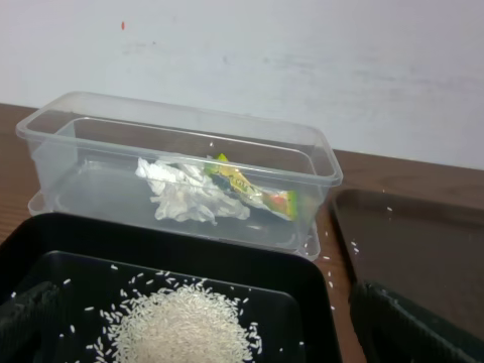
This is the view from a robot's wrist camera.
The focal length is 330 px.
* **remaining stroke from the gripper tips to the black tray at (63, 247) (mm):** 188
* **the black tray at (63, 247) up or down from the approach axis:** down
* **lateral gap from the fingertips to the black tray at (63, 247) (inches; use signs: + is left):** 5.5
